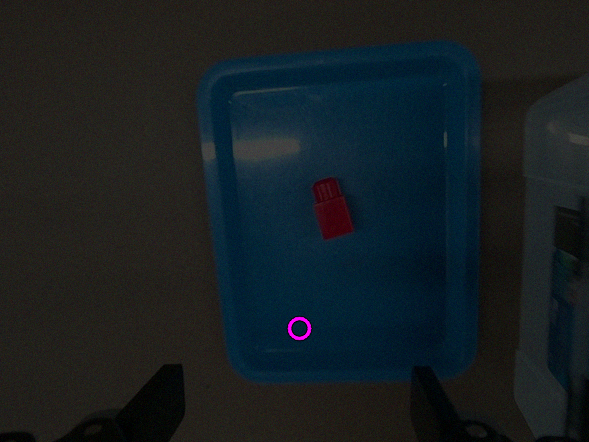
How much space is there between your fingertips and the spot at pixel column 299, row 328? 27.0 centimeters
